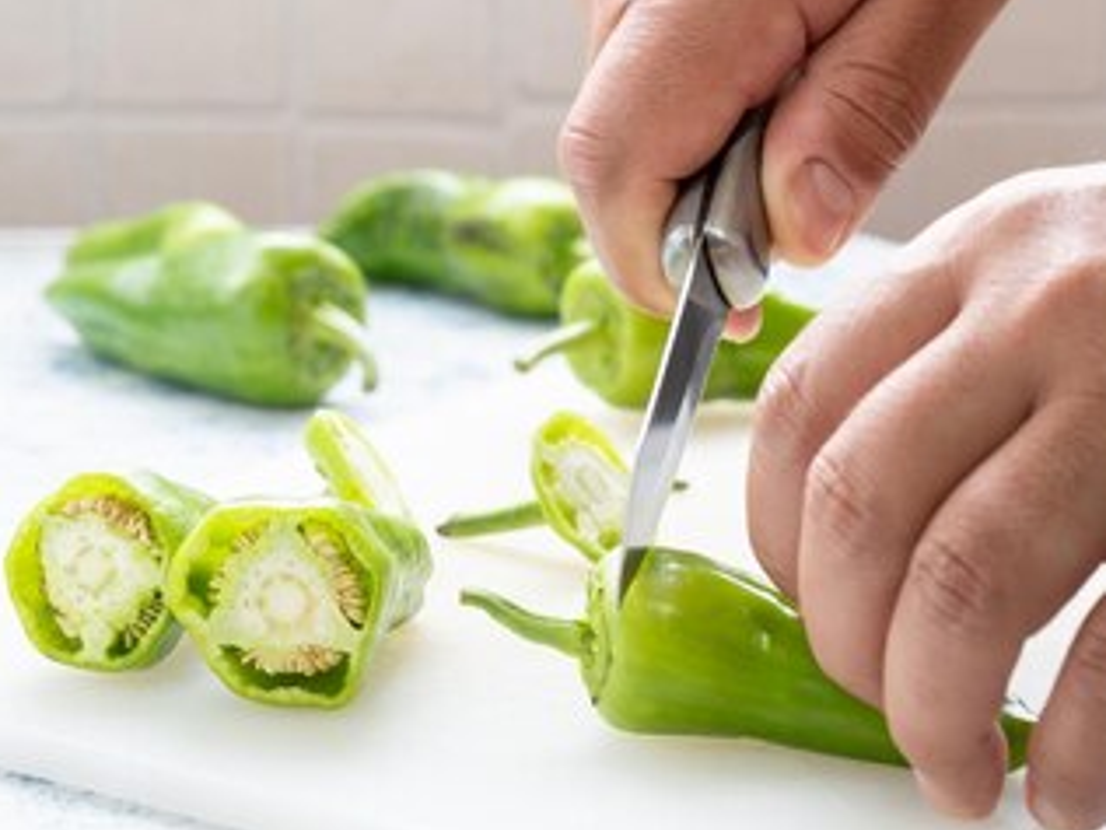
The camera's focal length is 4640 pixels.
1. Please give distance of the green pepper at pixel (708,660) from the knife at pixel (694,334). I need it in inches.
3.6 inches.
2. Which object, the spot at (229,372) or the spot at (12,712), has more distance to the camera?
The spot at (229,372).
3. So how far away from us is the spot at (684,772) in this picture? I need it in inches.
37.6 inches.
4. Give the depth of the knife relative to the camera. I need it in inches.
40.2 inches.
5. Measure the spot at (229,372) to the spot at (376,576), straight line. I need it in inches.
12.4 inches.
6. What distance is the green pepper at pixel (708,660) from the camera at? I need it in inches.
37.7 inches.
